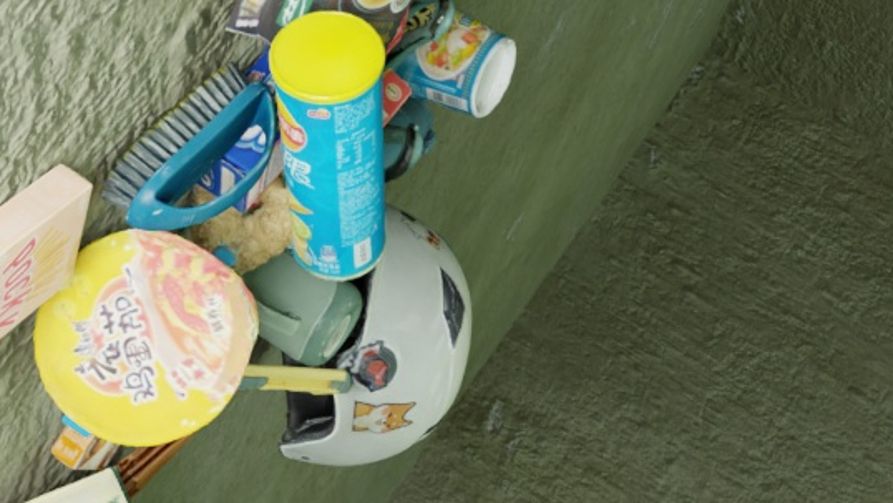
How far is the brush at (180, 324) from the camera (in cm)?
112.4
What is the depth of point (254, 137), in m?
1.071
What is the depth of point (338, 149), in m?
1.137
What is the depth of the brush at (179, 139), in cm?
98.4
